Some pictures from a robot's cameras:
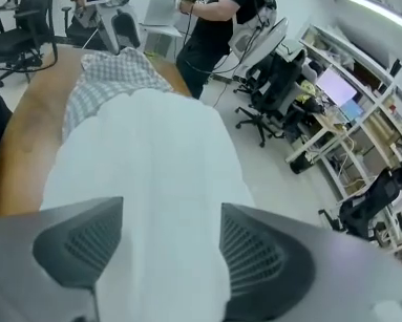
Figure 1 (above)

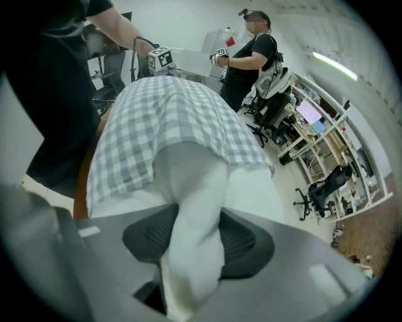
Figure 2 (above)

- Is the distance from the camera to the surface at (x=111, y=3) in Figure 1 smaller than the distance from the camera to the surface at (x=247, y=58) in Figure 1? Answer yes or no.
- yes
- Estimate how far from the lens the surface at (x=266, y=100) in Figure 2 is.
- Its depth is about 148.7 centimetres.
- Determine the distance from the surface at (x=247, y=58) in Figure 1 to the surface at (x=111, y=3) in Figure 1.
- The distance is about 101.7 centimetres.
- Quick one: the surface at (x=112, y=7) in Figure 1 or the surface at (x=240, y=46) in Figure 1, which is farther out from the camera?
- I think the surface at (x=240, y=46) in Figure 1.
